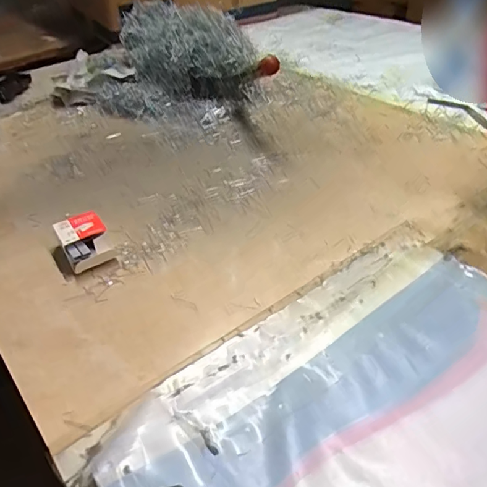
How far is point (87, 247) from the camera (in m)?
0.566
